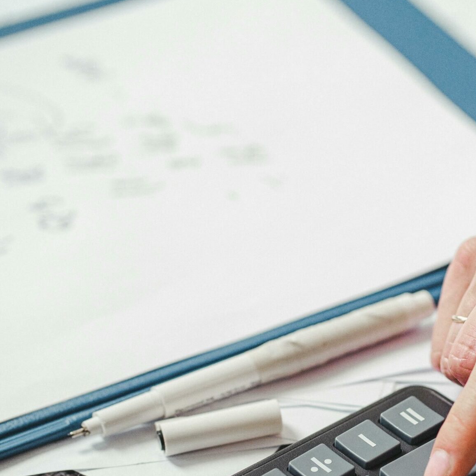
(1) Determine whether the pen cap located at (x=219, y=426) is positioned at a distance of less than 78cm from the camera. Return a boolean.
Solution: true
